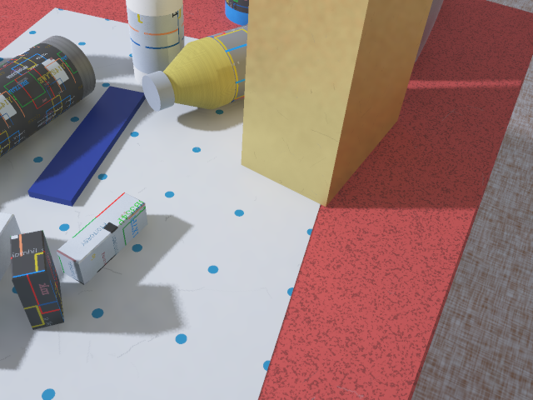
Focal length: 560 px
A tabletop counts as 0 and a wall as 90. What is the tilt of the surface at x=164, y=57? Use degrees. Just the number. 90
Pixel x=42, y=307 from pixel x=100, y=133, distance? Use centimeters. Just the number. 17.4
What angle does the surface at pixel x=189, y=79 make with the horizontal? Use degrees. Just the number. 56
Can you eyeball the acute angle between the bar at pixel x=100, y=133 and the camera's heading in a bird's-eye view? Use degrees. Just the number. 9
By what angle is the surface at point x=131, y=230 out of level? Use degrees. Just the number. 90
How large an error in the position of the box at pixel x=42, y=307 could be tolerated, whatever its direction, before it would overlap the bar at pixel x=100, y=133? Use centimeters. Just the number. 6.6
